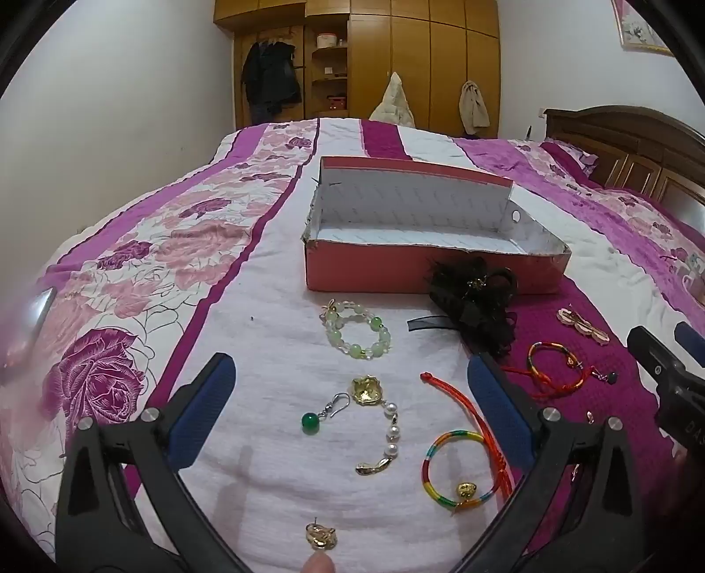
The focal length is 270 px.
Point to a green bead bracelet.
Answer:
(358, 329)

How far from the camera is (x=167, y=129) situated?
1.522 meters

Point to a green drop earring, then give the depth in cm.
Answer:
(314,419), 13.1 cm

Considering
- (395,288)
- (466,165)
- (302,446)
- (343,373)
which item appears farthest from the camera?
(466,165)

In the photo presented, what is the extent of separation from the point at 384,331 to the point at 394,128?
1253 millimetres

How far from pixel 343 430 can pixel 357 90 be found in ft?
8.974

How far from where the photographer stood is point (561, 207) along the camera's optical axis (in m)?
0.536

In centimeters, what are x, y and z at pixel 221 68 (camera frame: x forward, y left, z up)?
(203.8, 138.8, 233.0)

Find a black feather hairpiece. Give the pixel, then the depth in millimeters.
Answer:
(478, 309), 156 millimeters

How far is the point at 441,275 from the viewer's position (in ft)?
0.649

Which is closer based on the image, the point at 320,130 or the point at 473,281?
the point at 473,281

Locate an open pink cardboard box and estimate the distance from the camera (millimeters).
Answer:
(353, 271), 214 millimeters

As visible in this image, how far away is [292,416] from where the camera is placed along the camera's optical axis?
135mm

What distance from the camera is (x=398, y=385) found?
0.503 feet

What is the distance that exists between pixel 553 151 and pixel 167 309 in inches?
74.05

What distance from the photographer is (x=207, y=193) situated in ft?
1.597

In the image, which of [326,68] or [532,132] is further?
[326,68]

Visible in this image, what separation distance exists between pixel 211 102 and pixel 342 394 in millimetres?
3018

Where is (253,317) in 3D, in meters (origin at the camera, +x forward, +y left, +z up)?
(0.199, 0.073, -0.028)

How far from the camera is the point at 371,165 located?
0.315 metres

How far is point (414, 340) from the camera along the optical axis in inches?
7.26

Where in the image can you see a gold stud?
(320, 537)

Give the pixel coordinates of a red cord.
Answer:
[469, 403]
